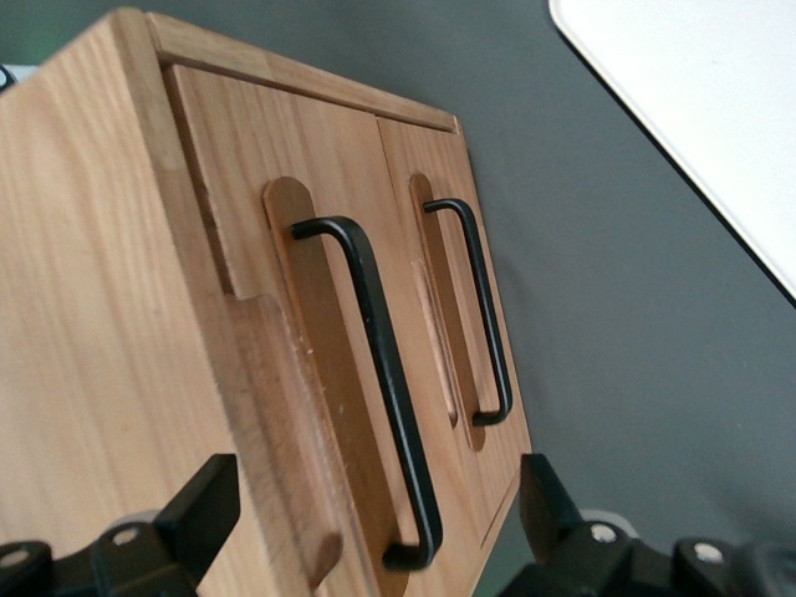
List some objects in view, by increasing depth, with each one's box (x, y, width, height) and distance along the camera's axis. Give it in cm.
- wooden cabinet: [0, 10, 530, 586], 17.0 cm
- white board: [550, 0, 246, 298], 35.3 cm

